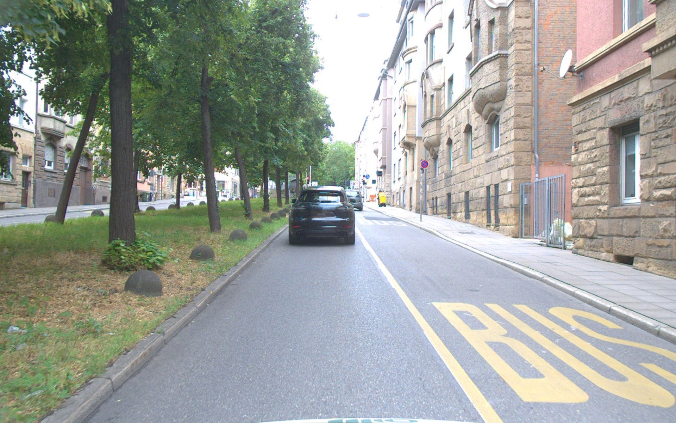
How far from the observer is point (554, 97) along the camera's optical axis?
790 inches

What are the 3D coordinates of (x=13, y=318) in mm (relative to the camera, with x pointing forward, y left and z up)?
(5970, 3462, -1100)

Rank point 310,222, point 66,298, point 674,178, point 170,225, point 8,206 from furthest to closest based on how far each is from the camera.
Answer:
point 8,206, point 170,225, point 310,222, point 674,178, point 66,298

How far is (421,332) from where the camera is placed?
6.50 metres

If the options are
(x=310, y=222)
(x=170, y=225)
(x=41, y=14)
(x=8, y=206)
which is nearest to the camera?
(x=41, y=14)

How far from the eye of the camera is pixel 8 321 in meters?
5.91

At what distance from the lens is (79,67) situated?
36.1 ft

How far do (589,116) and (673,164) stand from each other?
3.70 m

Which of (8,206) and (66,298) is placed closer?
(66,298)

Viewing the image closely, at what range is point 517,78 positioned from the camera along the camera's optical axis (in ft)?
65.3

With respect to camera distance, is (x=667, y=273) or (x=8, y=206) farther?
(x=8, y=206)

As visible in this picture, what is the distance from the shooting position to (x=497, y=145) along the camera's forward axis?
2322cm

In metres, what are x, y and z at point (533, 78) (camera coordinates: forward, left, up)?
(20.06, -6.70, 4.37)

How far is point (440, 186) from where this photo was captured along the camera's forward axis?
33.0 m

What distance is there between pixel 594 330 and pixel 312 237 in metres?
10.1

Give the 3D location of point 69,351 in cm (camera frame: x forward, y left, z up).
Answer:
(501, 241, -120)

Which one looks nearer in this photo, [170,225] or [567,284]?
[567,284]

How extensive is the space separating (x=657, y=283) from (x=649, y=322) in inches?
109

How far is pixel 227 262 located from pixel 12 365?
6.93 metres

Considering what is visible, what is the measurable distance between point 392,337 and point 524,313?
7.92 ft

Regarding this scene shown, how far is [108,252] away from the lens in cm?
1103

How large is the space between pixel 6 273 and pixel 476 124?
20.5 m

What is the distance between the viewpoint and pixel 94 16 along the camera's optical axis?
3.91 meters
